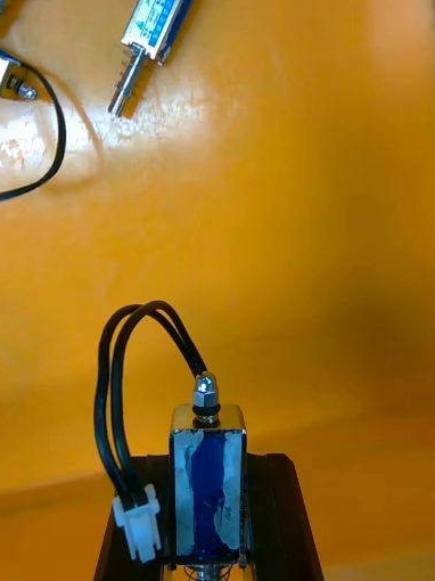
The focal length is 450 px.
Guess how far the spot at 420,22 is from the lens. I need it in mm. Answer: roughly 156 mm
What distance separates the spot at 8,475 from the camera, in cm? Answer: roughly 22.4 cm
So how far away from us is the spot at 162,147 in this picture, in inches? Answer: roughly 6.8 in
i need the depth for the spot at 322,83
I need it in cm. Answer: roughly 16.4 cm
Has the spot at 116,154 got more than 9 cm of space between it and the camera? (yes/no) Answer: yes
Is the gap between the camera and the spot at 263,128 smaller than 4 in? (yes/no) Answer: no
